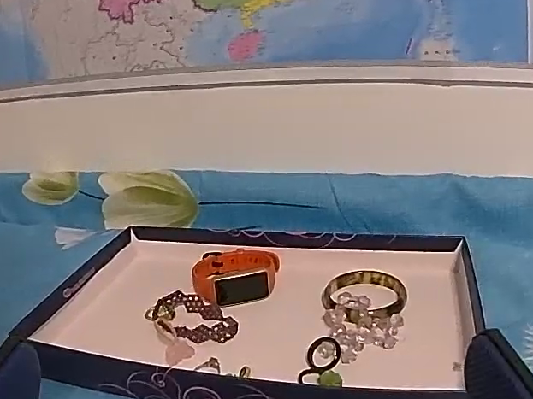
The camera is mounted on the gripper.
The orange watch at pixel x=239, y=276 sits 0.39 meters from the camera.
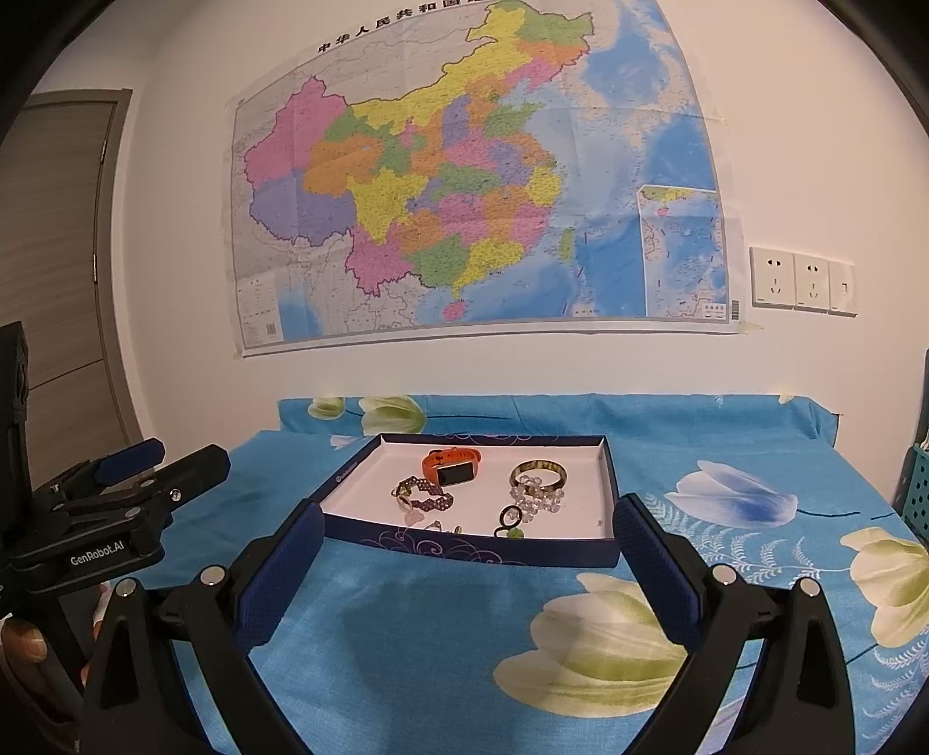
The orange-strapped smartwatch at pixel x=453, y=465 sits 0.39 meters from the camera.
